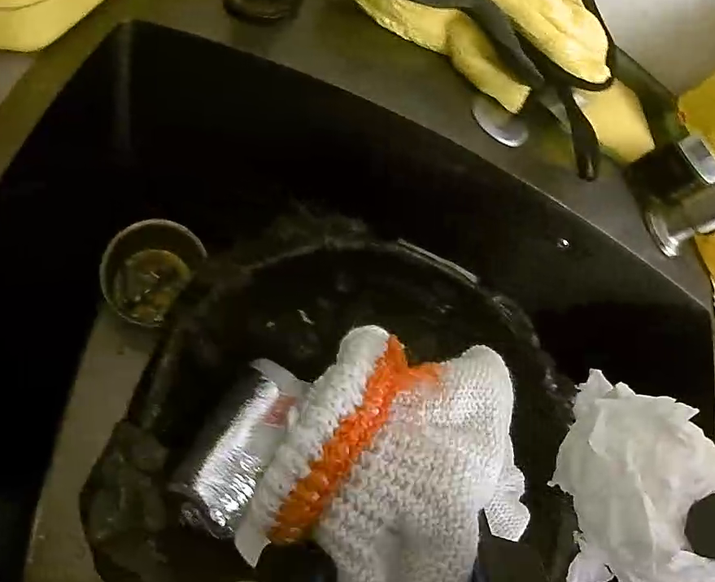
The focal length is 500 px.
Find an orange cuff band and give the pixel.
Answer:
(344,449)

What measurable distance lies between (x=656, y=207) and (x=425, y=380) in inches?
10.64

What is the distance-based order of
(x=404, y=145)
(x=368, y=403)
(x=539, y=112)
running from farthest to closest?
1. (x=539, y=112)
2. (x=404, y=145)
3. (x=368, y=403)

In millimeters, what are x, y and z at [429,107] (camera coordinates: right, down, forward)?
(35, -95, 244)

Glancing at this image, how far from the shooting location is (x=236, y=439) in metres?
0.256

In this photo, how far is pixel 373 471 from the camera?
0.287ft

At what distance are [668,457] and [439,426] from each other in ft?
0.248

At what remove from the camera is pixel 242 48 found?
0.216m

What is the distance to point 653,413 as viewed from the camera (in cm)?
12.4

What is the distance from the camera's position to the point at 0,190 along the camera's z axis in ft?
0.512

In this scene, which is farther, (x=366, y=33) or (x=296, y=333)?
(x=296, y=333)

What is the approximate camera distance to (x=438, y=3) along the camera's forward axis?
0.235 metres

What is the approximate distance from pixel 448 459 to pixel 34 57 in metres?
0.232

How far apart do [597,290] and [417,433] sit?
0.870ft

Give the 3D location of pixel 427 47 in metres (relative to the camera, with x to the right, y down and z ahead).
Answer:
(0.036, -0.140, 0.261)

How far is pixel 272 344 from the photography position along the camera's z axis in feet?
1.023

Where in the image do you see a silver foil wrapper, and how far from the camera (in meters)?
(231, 469), 0.248 meters

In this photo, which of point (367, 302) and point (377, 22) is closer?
point (377, 22)

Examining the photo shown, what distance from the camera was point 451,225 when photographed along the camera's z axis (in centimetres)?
28.9
